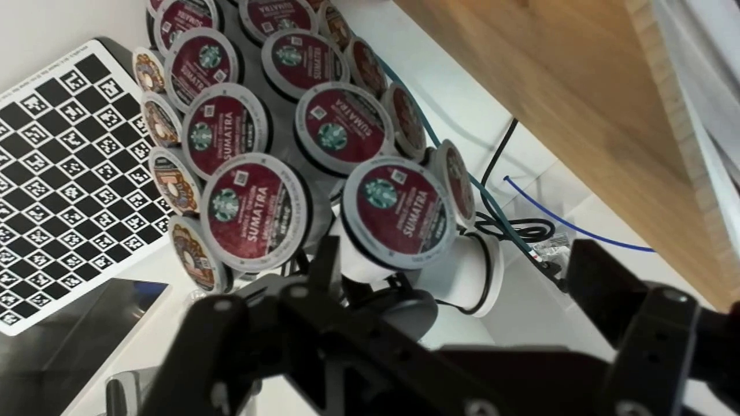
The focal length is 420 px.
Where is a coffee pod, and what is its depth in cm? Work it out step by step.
Pixel: (394, 227)
Edges: (371, 159), (405, 270)
Apparent size = √((405 - 371)² + (270 - 159)²) = 116 px
Real size ≈ 4.7 cm
Distance from the camera = focal length × real size / apparent size = 420 × 4.7 / 116 = 17.0 cm
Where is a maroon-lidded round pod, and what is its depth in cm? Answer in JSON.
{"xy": [227, 125], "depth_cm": 20.9}
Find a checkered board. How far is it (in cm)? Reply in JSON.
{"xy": [83, 205], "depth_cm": 43.0}
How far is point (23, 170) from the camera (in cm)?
39.5
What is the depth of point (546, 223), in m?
0.793
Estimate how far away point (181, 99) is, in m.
0.245
